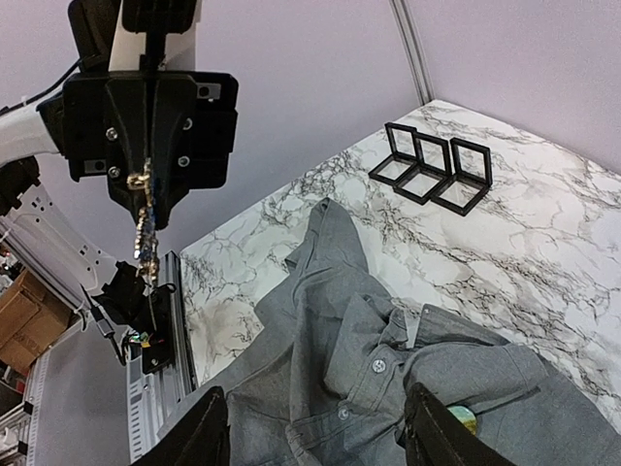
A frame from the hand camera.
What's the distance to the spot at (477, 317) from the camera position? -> ~33.5 cm
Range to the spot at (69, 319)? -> ~70.2 cm
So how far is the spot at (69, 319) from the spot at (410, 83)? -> ~108.2 cm
